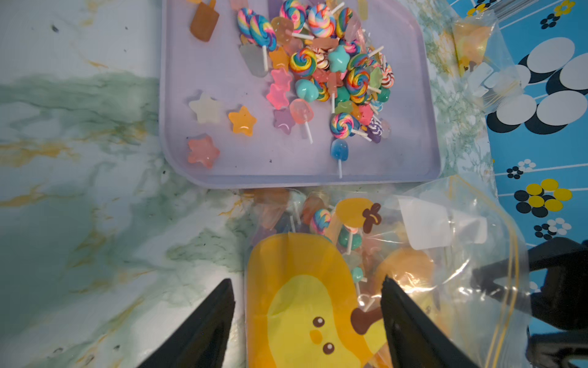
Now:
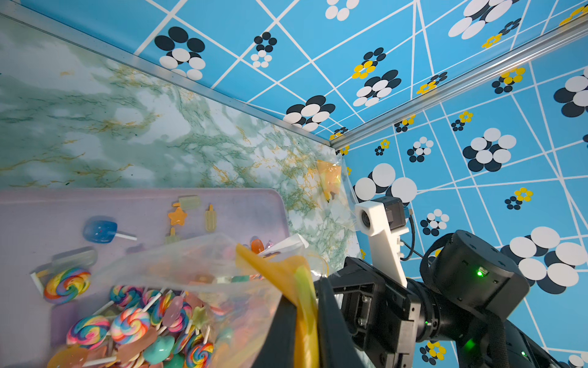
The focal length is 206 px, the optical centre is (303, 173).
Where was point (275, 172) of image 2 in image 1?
[414, 8]
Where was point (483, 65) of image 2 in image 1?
out of view
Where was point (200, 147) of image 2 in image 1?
out of view
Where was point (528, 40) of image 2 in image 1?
out of view
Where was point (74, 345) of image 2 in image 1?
[285, 18]
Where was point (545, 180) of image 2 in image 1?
out of view
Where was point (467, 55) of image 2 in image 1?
out of view
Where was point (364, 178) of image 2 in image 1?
[513, 64]
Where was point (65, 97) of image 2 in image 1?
out of view
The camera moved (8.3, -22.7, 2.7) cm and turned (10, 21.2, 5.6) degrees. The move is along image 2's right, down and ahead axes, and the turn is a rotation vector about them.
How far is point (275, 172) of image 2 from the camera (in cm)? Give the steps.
In image 1: (414, 8)
Lens distortion: small, but non-square pixels can throw off triangulation
Depth by eye ≈ 46.0 cm
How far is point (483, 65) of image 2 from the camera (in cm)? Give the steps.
In image 1: out of view, so can't triangulate
Depth by eye ≈ 56.8 cm
